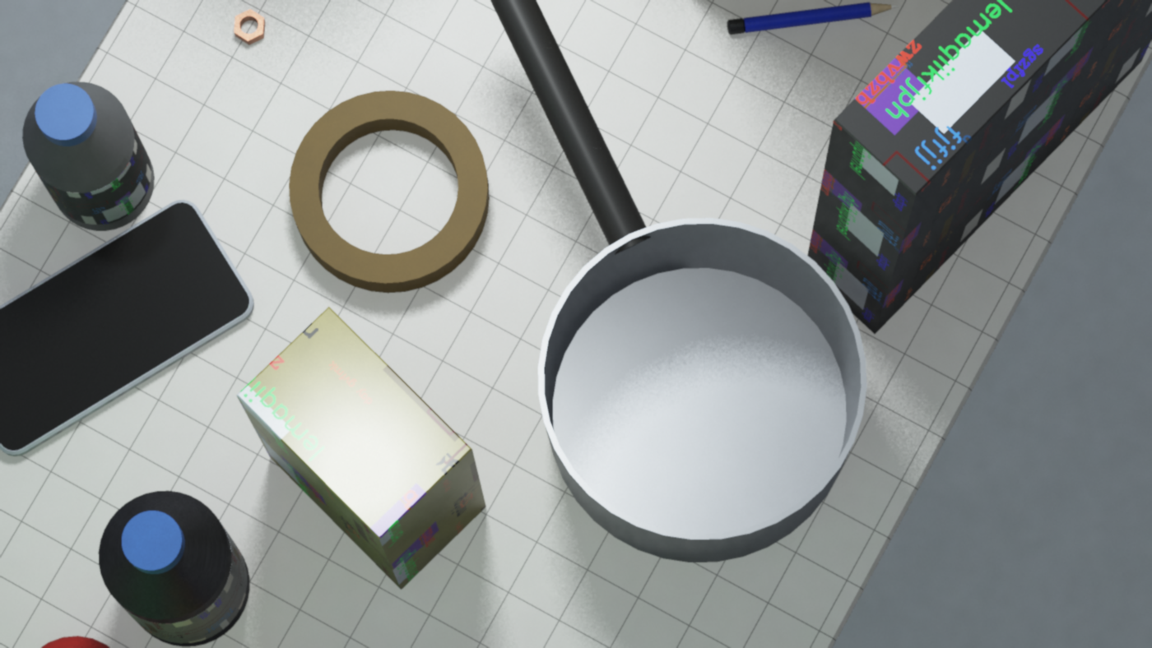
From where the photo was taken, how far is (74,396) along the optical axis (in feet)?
6.60

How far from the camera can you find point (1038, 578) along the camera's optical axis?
287.9cm

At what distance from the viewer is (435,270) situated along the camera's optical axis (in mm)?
2008

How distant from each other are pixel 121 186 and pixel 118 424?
13.5cm

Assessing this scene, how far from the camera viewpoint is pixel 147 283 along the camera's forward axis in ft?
6.64

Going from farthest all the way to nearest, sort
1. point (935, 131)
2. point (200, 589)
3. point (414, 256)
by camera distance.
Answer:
point (414, 256), point (200, 589), point (935, 131)

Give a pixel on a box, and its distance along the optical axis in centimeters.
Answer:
(364, 447), 183.4 centimeters

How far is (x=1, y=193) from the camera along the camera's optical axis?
2958 mm

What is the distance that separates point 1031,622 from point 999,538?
7.0 centimetres

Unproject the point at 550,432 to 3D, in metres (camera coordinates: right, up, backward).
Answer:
(-0.013, -0.056, -1.915)

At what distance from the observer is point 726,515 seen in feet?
6.55

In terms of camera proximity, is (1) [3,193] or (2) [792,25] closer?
(2) [792,25]

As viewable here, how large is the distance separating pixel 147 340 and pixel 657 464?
285 mm

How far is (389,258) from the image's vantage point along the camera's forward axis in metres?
2.01

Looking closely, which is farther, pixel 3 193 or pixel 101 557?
pixel 3 193

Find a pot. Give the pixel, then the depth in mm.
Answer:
(687, 358), 2015 mm

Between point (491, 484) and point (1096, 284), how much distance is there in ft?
3.39

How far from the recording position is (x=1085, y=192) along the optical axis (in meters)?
2.94

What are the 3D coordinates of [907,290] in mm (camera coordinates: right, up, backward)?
(177, 18, -1985)
